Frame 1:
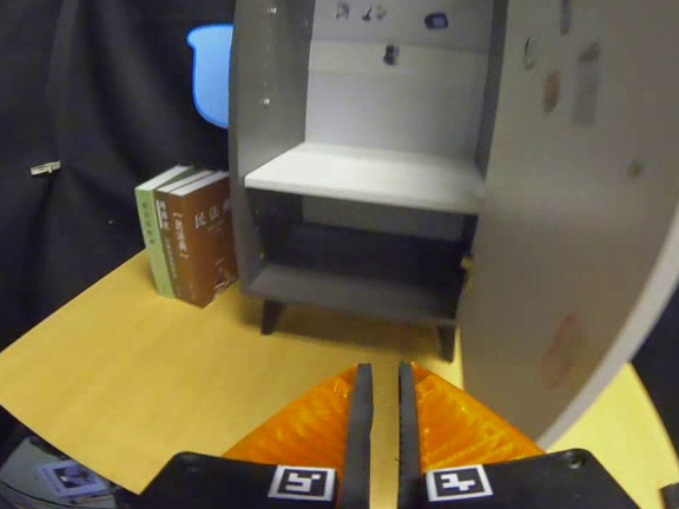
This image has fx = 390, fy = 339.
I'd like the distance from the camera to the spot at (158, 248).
69.4 cm

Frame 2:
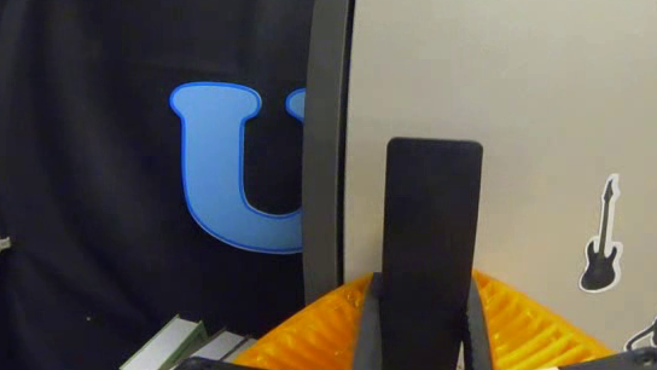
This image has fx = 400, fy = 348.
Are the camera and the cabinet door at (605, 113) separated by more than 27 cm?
Nope

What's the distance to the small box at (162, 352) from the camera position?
38.7 cm

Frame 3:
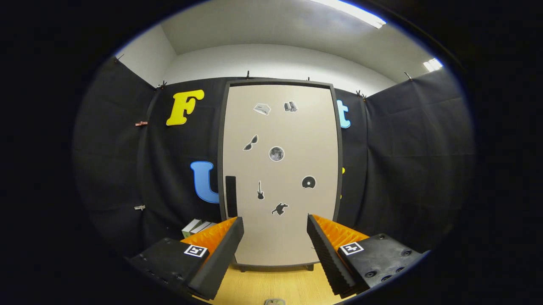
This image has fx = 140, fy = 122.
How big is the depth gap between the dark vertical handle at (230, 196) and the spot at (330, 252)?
31.4 cm

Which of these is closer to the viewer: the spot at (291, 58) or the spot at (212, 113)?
The spot at (212, 113)

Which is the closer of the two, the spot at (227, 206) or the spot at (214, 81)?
The spot at (227, 206)

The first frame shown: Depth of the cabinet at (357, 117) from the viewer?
72.1 cm

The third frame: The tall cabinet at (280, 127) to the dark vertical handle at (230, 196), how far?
27.5 cm

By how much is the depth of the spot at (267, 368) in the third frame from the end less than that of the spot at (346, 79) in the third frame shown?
40.4 cm

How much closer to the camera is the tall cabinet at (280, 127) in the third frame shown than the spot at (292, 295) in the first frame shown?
19.8 cm

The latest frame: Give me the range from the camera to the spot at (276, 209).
38.9 cm

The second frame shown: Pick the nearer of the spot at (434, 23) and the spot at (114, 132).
The spot at (434, 23)

